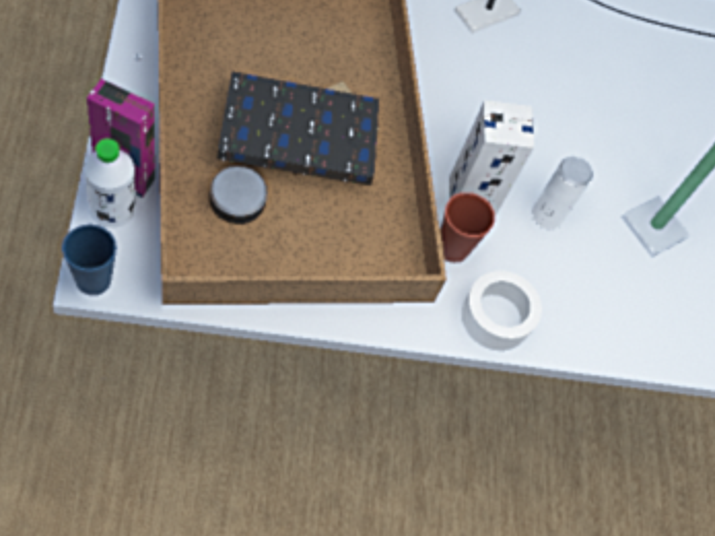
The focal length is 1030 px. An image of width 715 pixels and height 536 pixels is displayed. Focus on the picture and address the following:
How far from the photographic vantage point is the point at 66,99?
8.301ft

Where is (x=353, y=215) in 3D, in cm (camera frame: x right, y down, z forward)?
(-0.7, -8.0, 158.3)

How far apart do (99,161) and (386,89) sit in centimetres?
52.4

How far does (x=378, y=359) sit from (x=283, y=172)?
841 mm

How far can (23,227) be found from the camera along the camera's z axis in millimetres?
2347

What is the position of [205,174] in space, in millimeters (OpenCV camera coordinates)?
(-232, -142, 1573)

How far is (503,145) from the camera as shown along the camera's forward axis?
145.3 cm

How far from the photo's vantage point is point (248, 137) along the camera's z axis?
5.110 ft

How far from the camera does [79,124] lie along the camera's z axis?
2503mm

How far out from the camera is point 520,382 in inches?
93.59

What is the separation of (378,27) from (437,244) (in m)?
0.466

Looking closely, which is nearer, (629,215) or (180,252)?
(180,252)

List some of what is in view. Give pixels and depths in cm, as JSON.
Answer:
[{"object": "cup", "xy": [91, 252], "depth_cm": 144.3}, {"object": "bottle", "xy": [110, 184], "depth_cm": 141.1}, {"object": "box", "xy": [124, 128], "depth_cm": 140.1}]

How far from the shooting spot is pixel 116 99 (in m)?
1.386

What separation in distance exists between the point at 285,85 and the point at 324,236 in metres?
0.256

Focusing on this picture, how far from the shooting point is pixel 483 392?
234.9 centimetres
